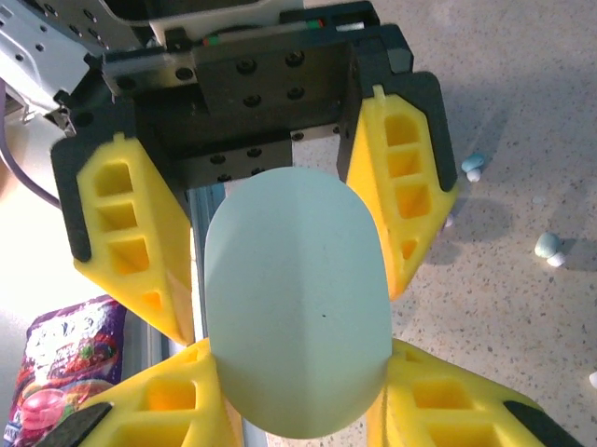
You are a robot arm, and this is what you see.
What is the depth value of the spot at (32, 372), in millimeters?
346 mm.
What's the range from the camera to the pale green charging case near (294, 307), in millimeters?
78 mm.
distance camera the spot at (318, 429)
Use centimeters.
7.6 cm.
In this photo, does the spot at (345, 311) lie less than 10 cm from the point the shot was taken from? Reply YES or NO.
YES.
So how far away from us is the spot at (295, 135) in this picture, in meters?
0.158 m.
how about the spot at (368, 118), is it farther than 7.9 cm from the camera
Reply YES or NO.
YES.
